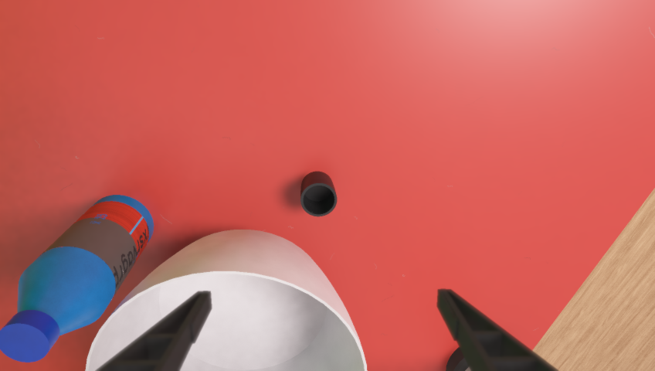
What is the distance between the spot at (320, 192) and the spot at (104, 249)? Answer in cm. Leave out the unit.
18.8

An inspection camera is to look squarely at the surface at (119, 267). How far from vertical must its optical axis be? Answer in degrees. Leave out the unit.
90

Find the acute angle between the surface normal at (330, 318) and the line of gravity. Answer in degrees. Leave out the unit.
72

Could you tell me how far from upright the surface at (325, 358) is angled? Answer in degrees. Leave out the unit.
16

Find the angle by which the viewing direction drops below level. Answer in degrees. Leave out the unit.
68

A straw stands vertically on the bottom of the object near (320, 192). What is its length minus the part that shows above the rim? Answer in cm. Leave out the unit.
2.8

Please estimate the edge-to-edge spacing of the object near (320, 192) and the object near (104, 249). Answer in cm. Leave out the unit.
14.5

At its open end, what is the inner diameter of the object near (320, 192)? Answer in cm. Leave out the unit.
2.8

